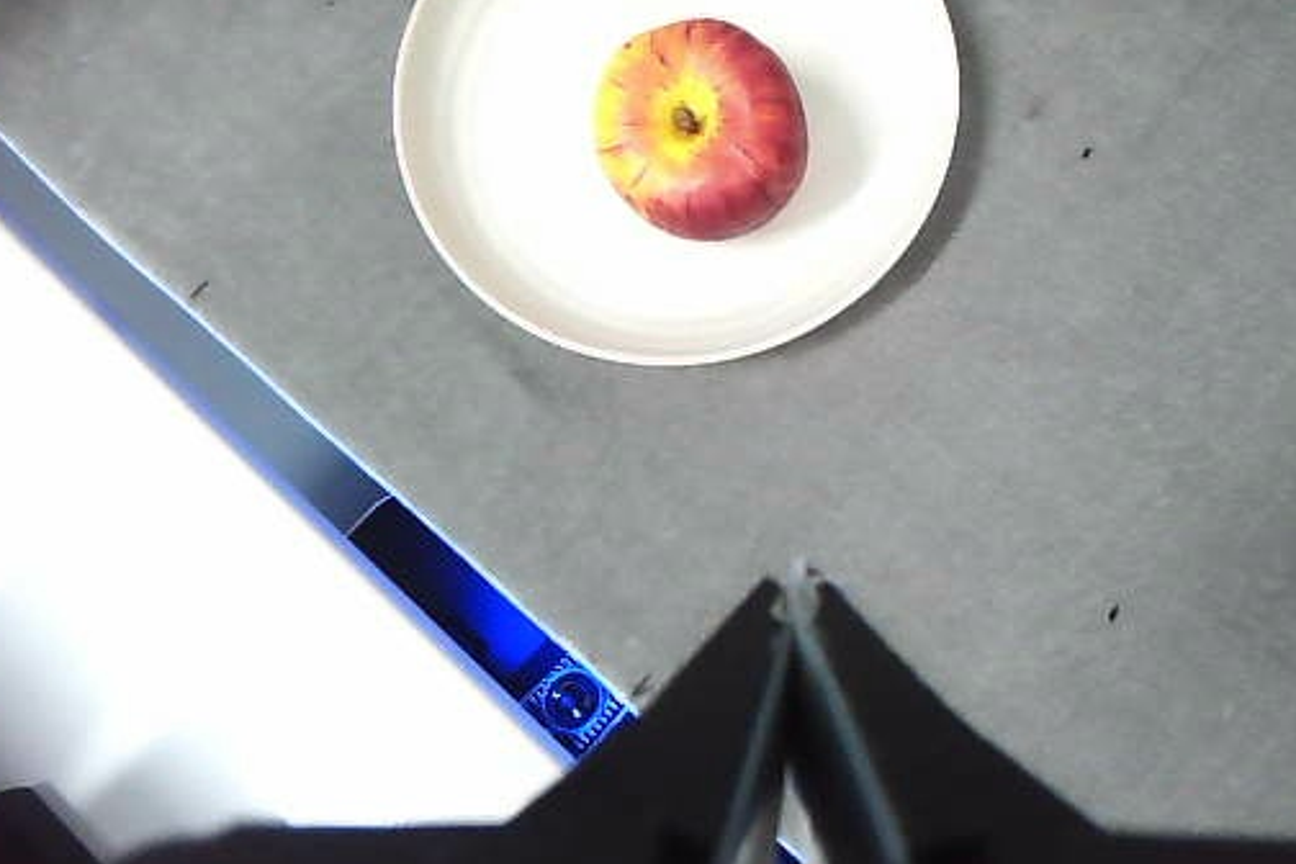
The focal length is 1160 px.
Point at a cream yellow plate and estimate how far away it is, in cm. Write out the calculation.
Position in the image: (518, 181)
Edges: (394, 100), (960, 100)
Size in pixels = 960 - 394 = 566 px
Real size ≈ 20.1 cm
Distance = focal length * real size / size in pixels = 1160 * 20.1 / 566 = 41.2 cm
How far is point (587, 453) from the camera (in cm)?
40.9
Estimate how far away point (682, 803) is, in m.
0.081
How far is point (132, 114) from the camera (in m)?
0.441
